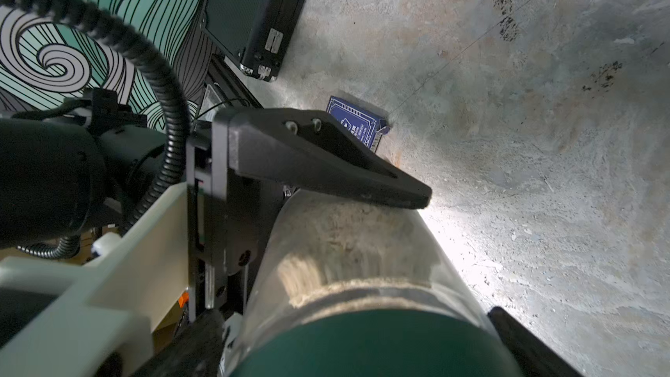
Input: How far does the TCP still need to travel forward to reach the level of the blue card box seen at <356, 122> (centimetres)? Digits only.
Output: 26.8
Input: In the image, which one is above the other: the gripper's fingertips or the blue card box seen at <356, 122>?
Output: the blue card box seen at <356, 122>
